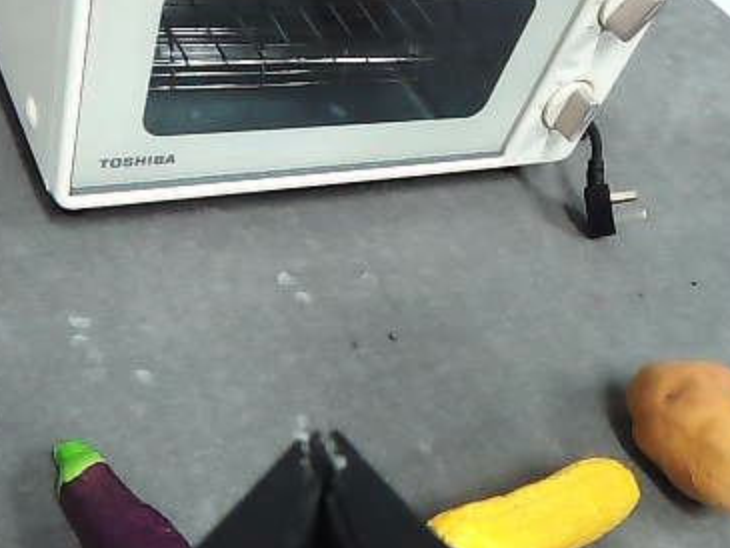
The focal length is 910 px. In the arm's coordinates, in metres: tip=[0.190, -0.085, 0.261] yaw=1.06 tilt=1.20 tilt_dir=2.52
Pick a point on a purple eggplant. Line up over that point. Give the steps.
Purple eggplant: at (131, 543)
Going straight down, the gripper lands: below the picture
Offset right in the picture: about -0.018 m
Offset up in the picture: about 0.123 m
Picture right, in the arm's axes = (cos(yaw), sin(yaw)) = (cos(1.06), sin(1.06)) = (0.489, 0.872)
Picture up, in the arm's axes = (-sin(yaw), cos(yaw)) = (-0.872, 0.489)
Move = offset right * picture right + offset up * picture up = -0.018 * (0.489, 0.872) + 0.123 * (-0.872, 0.489) = (-0.116, 0.044) m
Goal = tip + move = (0.190, -0.085) + (-0.116, 0.044) = (0.074, -0.041) m
Length of the move = sqrt((-0.116)^2 + 0.044^2) = 0.124 m
Lined up before the move (within 0.02 m)? 0.124 >= 0.02, so no
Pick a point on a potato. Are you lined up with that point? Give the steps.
Potato: at (703, 423)
Going straight down, the gripper lands: below the picture
Offset right in the picture: about 0.255 m
Offset up in the picture: about 0.220 m
Picture right, in the arm's axes = (cos(yaw), sin(yaw)) = (cos(1.06), sin(1.06)) = (0.489, 0.872)
Picture up, in the arm's axes = (-sin(yaw), cos(yaw)) = (-0.872, 0.489)
Move = offset right * picture right + offset up * picture up = 0.255 * (0.489, 0.872) + 0.220 * (-0.872, 0.489) = (-0.067, 0.330) m
Goal = tip + move = (0.190, -0.085) + (-0.067, 0.330) = (0.123, 0.245) m
Length of the move = sqrt((-0.067)^2 + 0.330^2) = 0.337 m
Lined up (within 0.02 m)? 0.337 >= 0.02, so no
